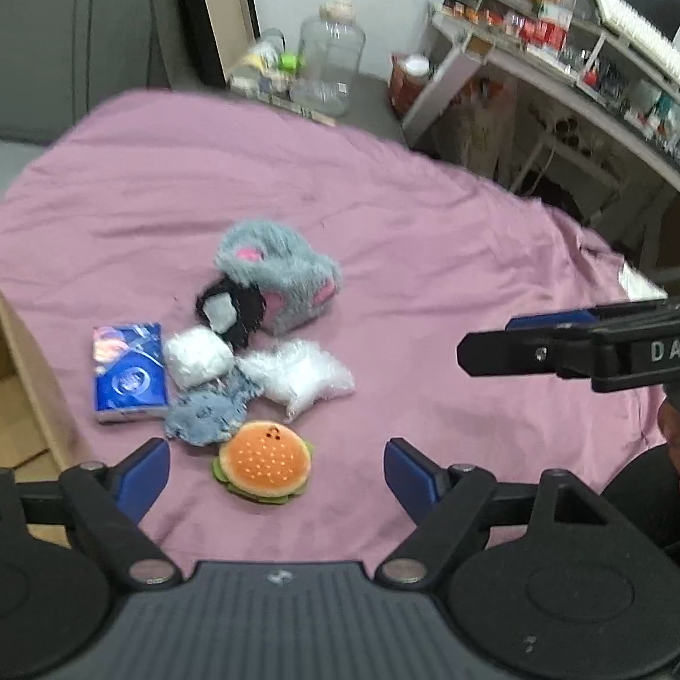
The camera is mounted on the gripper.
Operator: If the blue-and-white tissue pack is the target, which direction of camera turn would worsen the aim, left or right? Answer in JSON.
Robot: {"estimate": "right"}
Operator: Turned upside down by a half turn, would the image show the blue-and-white tissue pack in its right half? Answer in JSON.
Robot: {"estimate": "yes"}
